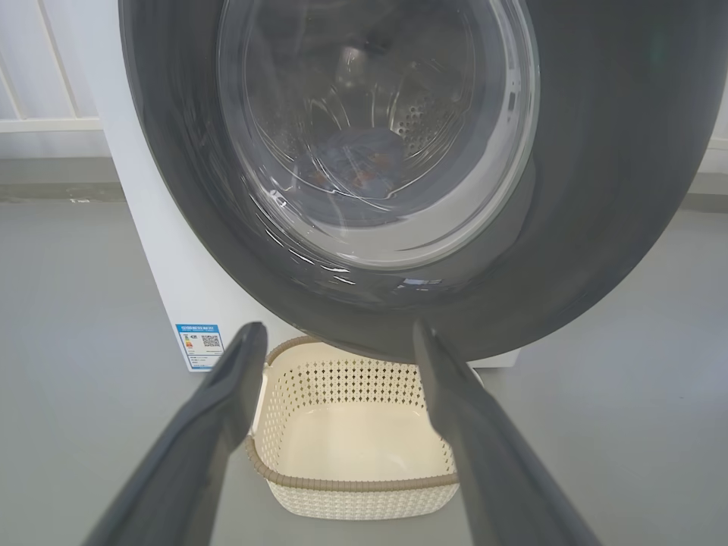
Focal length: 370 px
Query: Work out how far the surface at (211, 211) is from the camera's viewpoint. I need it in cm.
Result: 41.6cm.
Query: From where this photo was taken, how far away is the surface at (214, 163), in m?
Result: 0.398m.
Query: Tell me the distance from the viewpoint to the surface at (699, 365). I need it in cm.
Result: 70.5cm.
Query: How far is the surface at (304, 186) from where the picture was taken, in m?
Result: 0.447m.
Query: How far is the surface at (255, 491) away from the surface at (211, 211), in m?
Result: 0.374m.
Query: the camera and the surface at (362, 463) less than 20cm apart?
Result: No.
